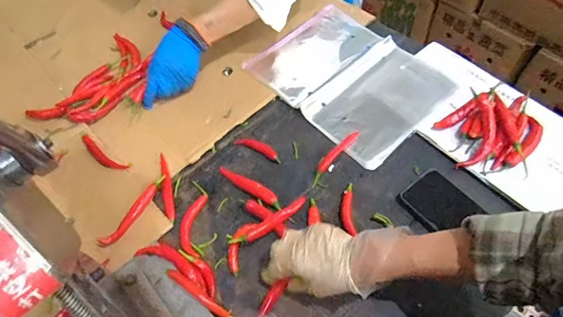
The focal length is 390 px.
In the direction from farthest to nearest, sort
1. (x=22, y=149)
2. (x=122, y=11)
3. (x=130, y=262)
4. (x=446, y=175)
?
(x=122, y=11)
(x=446, y=175)
(x=130, y=262)
(x=22, y=149)

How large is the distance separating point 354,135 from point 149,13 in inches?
20.85

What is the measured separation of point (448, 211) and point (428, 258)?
16.7 cm

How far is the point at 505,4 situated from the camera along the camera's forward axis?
1.192m

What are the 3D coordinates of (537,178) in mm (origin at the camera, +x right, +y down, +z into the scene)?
(385, 30, 584)

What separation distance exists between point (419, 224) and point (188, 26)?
0.491 m

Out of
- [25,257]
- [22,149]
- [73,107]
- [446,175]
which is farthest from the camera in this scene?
[73,107]

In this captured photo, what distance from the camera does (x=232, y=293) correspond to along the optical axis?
53.8 centimetres

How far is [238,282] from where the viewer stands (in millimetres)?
546

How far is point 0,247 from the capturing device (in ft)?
0.912

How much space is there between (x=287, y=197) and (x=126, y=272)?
0.251 metres

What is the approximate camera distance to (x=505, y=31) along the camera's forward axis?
124.0 cm

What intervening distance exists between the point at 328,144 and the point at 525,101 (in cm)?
32.7

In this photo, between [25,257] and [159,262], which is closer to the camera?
[25,257]

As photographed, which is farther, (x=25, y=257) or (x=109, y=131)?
(x=109, y=131)

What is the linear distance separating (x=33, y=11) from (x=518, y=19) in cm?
131.1

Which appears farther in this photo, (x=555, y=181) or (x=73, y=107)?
(x=73, y=107)

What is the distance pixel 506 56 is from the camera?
1.273m

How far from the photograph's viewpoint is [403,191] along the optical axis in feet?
1.910

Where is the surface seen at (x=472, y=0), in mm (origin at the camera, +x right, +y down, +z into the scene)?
(621, -512, 1265)

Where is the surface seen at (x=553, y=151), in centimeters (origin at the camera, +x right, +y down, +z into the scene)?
(41.4, -1.1, 59.2)

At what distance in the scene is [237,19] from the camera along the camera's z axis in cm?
68.1

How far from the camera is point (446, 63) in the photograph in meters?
0.695
